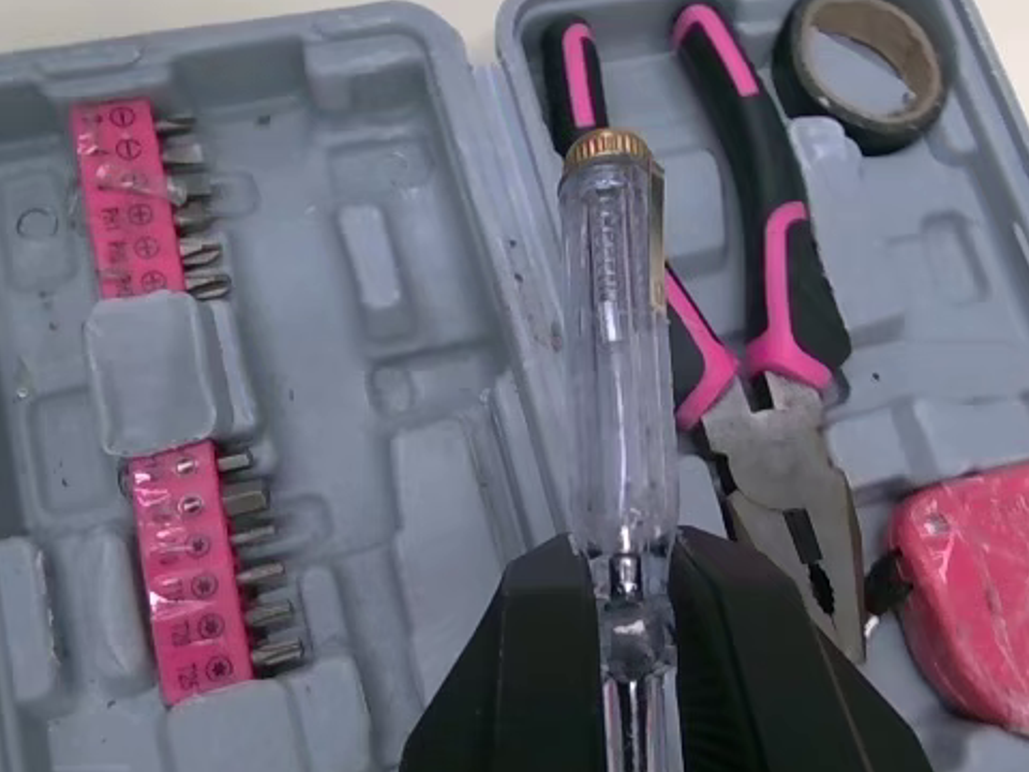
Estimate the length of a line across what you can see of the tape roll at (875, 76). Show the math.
Real size ≈ 4.2 cm
Edges: (783, 30), (939, 108)
Size in pixels = √((939 − 783)² + (108 − 30)²) = 174 px
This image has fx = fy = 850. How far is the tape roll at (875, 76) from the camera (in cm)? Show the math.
Distance from the camera = focal length × real size ÷ size in pixels = 850 × 4.2 ÷ 174 = 20.5 cm
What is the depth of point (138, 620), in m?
0.153
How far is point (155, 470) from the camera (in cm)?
15.6
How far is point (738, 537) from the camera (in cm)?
17.2
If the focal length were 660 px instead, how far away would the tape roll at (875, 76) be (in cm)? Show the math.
Distance from the camera = focal length × real size ÷ size in pixels = 660 × 4.2 ÷ 174 = 15.9 cm
